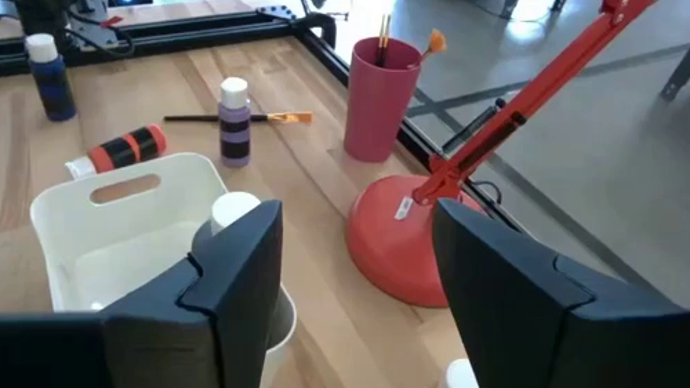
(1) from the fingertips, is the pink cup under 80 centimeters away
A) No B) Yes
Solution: B
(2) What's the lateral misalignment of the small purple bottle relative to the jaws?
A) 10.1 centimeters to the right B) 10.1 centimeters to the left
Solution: B
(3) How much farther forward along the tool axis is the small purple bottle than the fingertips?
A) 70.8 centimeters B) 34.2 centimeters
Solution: B
